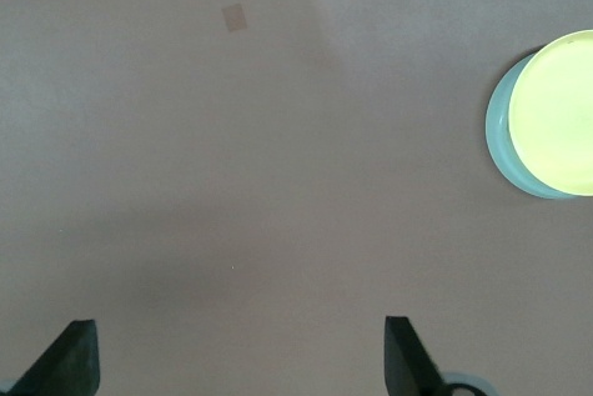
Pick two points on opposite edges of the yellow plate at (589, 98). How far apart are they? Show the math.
Physical size ≈ 18.3 cm
Opposite edges: (589, 30), (589, 195)
Size in the image = 195 - 30 = 165 px
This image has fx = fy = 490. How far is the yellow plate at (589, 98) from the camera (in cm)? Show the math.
Distance from the camera = focal length · physical size / size in the image = 490 · 18.3 / 165 = 54.3 cm
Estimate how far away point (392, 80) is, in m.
0.572
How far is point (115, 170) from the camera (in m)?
0.596
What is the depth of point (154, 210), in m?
0.600
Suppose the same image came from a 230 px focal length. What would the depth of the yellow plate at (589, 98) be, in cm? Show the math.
Distance from the camera = focal length · physical size / size in the image = 230 · 18.3 / 165 = 25.5 cm
